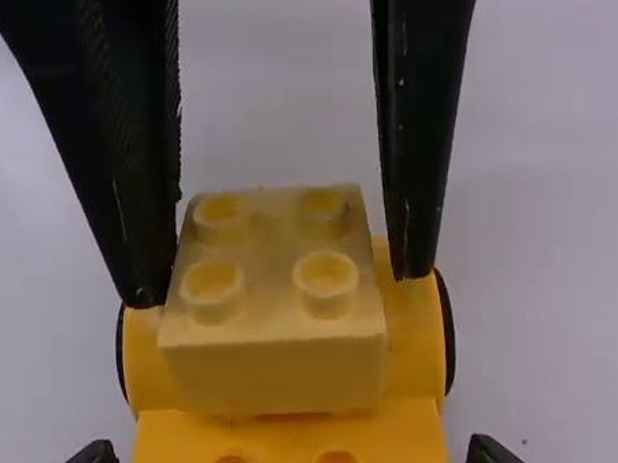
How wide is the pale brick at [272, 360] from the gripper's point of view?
3.2cm
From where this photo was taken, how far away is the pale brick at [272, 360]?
7.9cm
